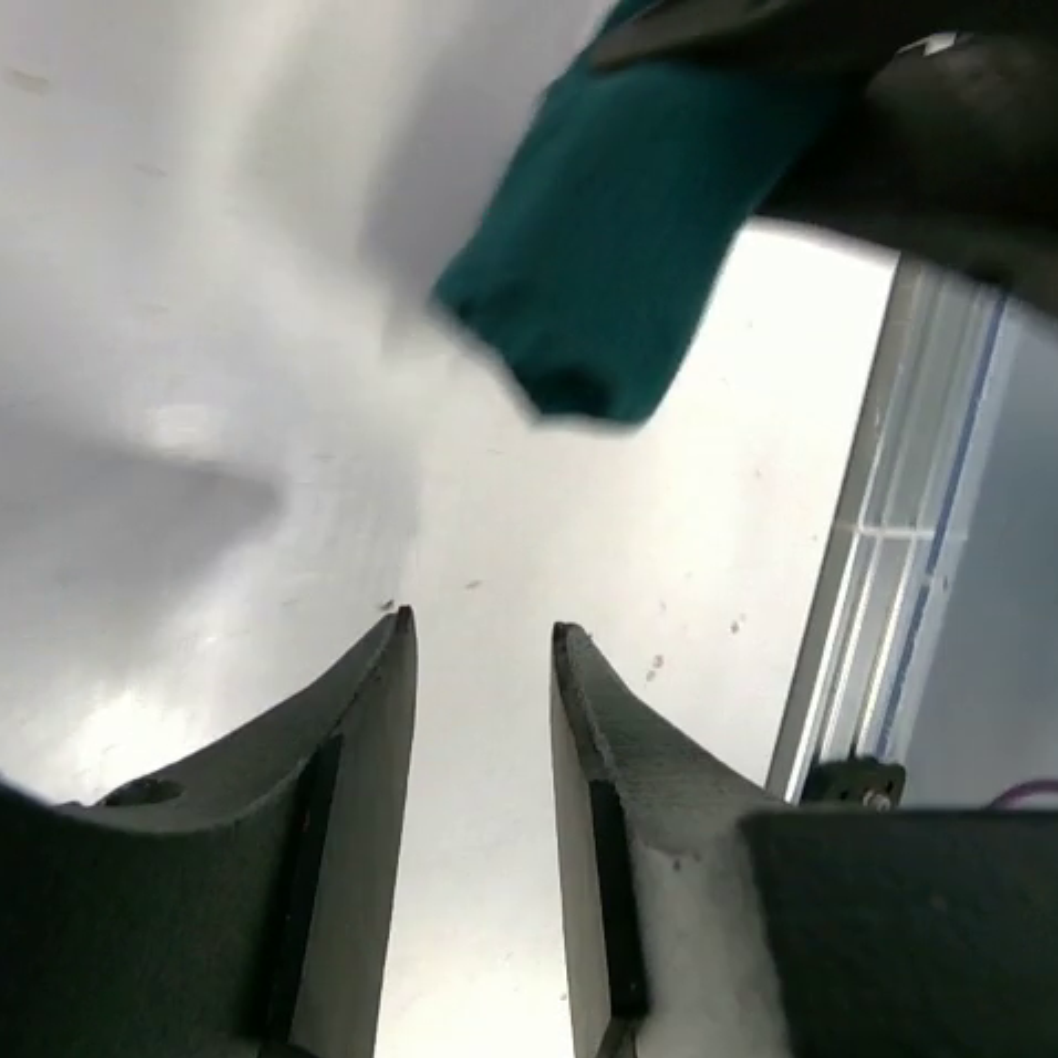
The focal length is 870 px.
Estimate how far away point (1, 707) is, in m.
0.16
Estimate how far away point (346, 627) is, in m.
0.21
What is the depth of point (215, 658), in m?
0.19
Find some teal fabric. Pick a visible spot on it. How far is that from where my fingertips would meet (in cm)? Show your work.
Where the fingertips would meet: at (484, 640), depth ~ 14.9 cm
Teal fabric: at (642, 167), depth ~ 13.7 cm
Ahead = object depth - fingertip depth = 13.7 - 14.9 = -1.2 cm
Right of the fingertips ~ 2.6 cm
Down from the fingertips ~ -7.6 cm
Distance = sqrt(ahead**2 + right**2 + down**2) = sqrt((-1.2)**2 + 2.6**2 + (-7.6)**2) = 8.1 cm
